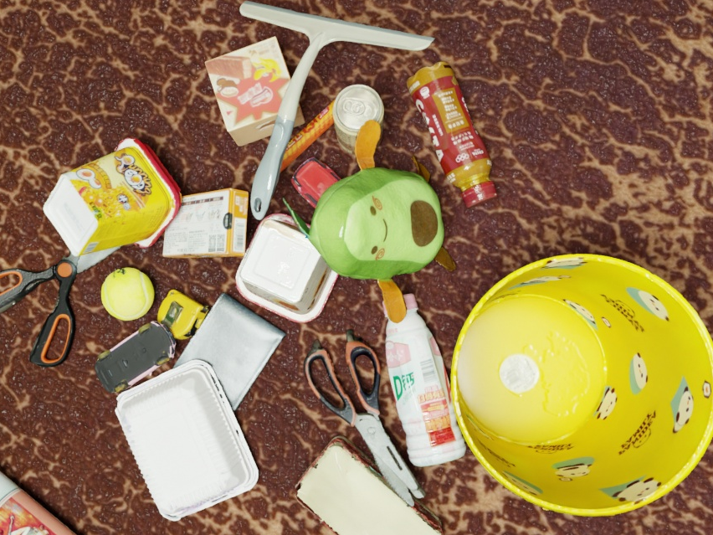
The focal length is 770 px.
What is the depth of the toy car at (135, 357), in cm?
95.4
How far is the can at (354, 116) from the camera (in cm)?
91.3
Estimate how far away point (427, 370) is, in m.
0.87
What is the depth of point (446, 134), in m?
0.90
